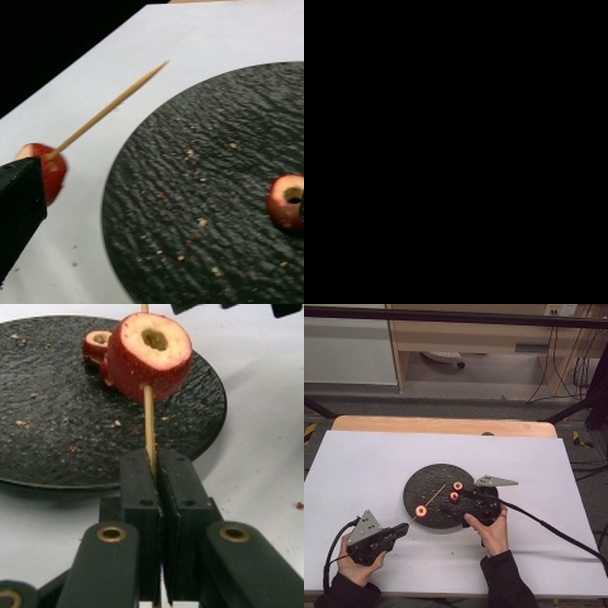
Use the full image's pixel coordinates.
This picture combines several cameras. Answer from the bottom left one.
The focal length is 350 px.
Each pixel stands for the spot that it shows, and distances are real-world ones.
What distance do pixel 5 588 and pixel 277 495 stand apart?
7.47 inches

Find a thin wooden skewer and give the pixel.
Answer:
(147,418)

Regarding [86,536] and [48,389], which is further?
[48,389]

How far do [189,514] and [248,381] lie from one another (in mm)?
263

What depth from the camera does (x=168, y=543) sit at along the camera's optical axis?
3.21 inches

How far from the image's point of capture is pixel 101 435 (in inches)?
8.54

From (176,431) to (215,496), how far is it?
1.87 inches

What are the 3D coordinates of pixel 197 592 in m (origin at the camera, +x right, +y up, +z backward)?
(0.010, -0.031, -0.080)

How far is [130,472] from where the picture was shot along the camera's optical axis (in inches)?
3.74

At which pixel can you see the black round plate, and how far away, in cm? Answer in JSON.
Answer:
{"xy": [18, 412], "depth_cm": 22.1}

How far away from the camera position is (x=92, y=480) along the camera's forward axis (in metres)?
0.18

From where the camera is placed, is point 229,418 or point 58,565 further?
point 229,418

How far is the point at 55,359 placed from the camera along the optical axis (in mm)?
274

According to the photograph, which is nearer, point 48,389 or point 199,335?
point 48,389

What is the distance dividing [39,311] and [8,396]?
0.18m

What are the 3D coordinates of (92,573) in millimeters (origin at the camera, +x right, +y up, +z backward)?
(-10, -20, -59)

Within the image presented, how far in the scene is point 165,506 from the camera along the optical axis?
0.281ft

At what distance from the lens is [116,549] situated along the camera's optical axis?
0.07 m

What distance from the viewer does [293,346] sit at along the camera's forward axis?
37.9cm
